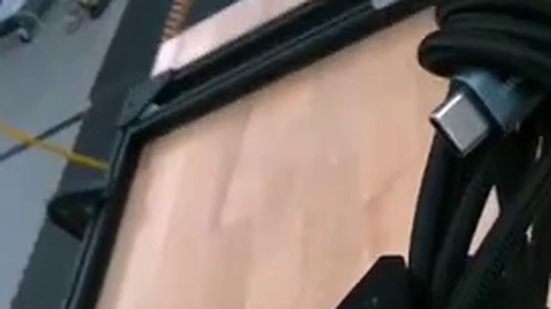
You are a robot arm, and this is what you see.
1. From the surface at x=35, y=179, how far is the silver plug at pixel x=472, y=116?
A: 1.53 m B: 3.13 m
B
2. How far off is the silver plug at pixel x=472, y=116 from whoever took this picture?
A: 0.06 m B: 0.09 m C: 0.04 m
B
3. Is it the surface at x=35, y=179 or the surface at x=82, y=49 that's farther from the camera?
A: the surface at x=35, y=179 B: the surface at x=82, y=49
B
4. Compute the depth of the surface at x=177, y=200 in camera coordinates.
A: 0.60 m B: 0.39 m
A
